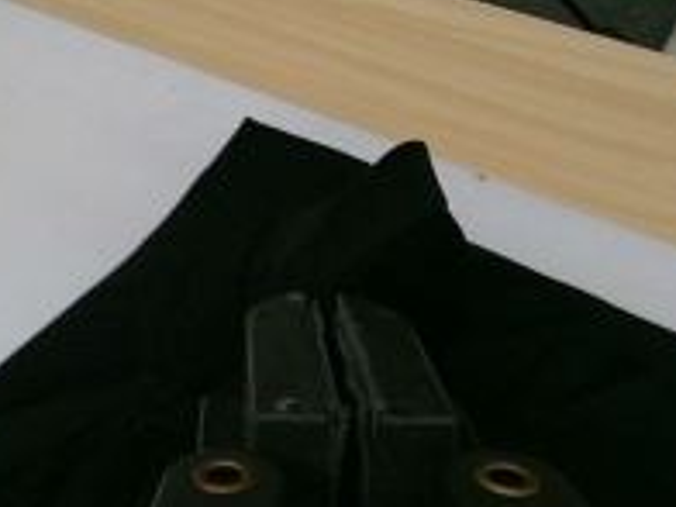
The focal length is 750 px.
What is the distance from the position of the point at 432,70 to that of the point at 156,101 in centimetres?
10.1

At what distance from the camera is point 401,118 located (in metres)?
0.27

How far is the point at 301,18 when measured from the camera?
11.81 inches

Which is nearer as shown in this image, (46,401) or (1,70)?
(46,401)

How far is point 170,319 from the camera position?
19.3 cm

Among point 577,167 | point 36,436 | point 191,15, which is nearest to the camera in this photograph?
point 36,436

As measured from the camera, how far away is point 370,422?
7.8cm

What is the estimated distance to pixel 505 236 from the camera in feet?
0.70

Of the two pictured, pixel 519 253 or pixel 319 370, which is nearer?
pixel 319 370

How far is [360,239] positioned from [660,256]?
10.7 cm

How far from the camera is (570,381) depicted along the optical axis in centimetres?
18.3

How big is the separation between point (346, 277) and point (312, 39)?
0.18 metres

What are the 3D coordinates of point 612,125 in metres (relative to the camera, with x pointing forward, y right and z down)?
(0.264, 0.090, -0.042)

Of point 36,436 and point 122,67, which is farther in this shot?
point 122,67

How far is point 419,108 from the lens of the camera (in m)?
0.27

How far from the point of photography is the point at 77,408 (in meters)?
0.18

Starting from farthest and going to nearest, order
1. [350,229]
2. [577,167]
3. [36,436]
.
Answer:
1. [577,167]
2. [36,436]
3. [350,229]

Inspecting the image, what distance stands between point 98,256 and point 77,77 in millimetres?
78

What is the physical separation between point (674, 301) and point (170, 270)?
0.13m

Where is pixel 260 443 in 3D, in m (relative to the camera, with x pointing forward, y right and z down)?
(0.078, -0.008, 0.020)

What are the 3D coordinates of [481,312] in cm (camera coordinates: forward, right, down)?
(19.5, 3.6, 1.5)

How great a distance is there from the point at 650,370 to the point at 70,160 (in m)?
0.17

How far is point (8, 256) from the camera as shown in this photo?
8.27 inches
